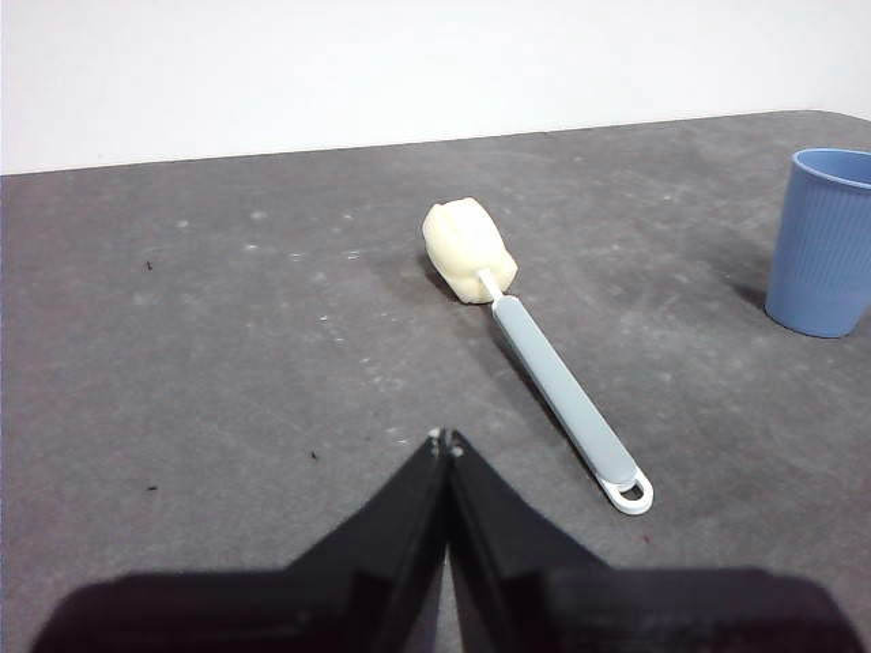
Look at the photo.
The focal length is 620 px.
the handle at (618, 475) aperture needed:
1.9 centimetres.
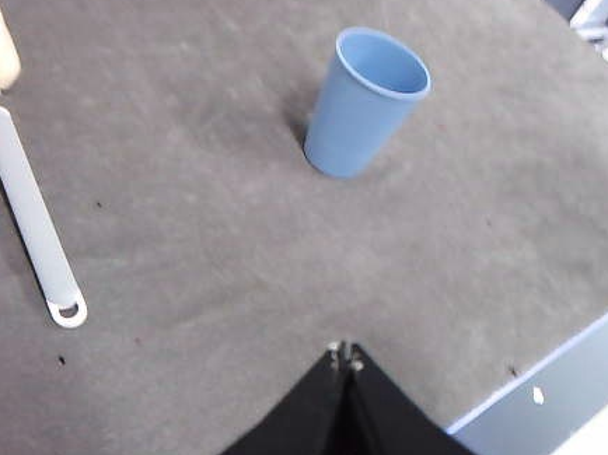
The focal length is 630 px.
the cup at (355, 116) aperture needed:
6.9 centimetres.
